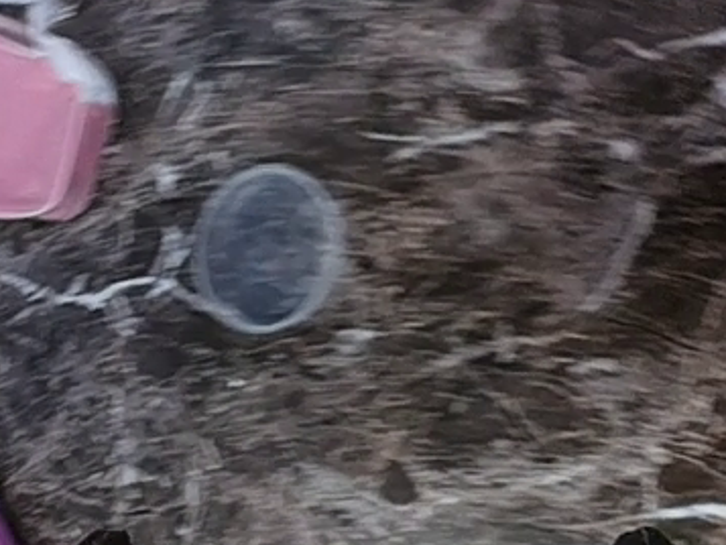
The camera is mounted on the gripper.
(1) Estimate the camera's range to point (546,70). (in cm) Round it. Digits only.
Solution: 24
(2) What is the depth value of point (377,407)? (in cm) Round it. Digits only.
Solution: 25
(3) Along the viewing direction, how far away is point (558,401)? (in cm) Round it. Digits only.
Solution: 22
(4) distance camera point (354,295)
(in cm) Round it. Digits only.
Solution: 26
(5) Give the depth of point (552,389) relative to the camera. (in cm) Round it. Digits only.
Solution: 22
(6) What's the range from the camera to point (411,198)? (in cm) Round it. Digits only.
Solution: 25
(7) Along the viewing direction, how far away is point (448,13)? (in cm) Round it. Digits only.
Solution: 25
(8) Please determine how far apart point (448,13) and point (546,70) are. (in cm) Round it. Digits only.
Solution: 5
